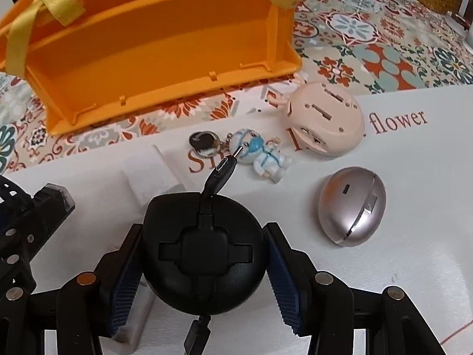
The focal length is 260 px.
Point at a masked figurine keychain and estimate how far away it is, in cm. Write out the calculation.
Location: (268, 163)
Opposite edges: (231, 134), (286, 169)
Size in the image = √((286 − 231)² + (169 − 134)²) = 65 px
Physical size ≈ 5.1 cm
Depth = focal length × physical size ÷ size in the image = 260 × 5.1 ÷ 65 = 20.4 cm
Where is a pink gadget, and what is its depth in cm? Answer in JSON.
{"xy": [326, 122], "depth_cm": 18.4}
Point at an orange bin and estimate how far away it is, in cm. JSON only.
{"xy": [159, 31], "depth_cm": 19.5}
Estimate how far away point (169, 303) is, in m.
0.09
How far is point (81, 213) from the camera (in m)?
0.21
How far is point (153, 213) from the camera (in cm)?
10.6
